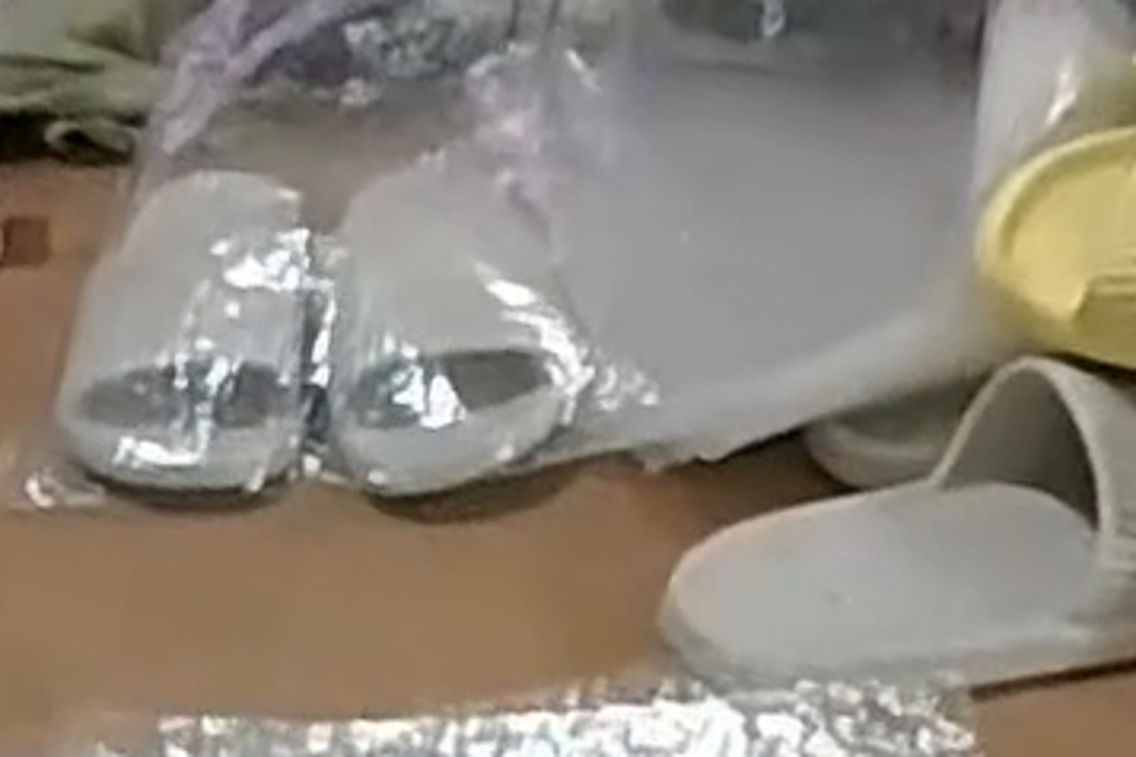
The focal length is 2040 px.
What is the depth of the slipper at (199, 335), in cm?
91.3
